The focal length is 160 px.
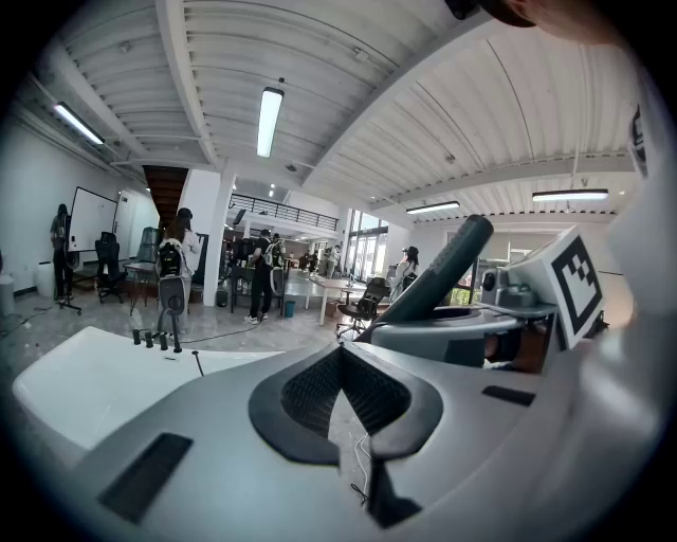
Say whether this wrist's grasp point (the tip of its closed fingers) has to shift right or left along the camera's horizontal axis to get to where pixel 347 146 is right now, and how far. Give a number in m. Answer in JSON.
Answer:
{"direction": "right", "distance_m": 0.126}

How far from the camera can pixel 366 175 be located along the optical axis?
2618 mm

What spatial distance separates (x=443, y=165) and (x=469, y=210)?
1851mm

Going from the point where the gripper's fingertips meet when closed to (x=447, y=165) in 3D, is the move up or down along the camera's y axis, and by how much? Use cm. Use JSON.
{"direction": "up", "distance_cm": 148.9}

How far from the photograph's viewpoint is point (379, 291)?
272.3 cm

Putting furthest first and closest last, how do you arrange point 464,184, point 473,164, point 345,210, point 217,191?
point 345,210
point 217,191
point 464,184
point 473,164

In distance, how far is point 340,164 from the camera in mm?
2414

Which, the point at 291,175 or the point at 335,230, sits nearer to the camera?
the point at 291,175

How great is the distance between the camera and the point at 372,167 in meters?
2.35

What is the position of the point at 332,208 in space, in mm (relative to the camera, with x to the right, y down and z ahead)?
(-190, -2143, 5660)

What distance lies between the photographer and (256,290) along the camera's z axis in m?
2.30

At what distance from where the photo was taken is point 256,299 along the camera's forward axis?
7.583 ft

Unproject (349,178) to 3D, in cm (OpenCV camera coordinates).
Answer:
(22.4, -168.4, 283.0)

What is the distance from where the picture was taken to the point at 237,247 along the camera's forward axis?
12.270 feet

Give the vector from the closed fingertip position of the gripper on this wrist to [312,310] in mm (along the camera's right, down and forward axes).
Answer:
(-565, 921, 3324)

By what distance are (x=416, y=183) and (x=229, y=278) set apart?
436.4 cm

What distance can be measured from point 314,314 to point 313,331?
0.74 m

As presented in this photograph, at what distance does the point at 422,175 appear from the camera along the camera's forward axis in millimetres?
2213

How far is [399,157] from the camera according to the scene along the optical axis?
1.94 meters

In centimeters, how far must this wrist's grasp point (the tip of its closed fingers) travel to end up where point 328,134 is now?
238.9

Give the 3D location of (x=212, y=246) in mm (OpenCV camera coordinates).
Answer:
(-2261, -367, 2443)

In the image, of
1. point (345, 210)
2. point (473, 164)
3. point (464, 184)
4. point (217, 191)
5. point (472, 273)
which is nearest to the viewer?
point (473, 164)

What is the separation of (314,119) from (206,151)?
187.0 centimetres

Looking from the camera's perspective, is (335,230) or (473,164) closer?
(473,164)

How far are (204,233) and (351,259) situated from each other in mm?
4222

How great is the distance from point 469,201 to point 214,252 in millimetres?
5015

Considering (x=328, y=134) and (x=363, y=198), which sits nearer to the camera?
(x=328, y=134)
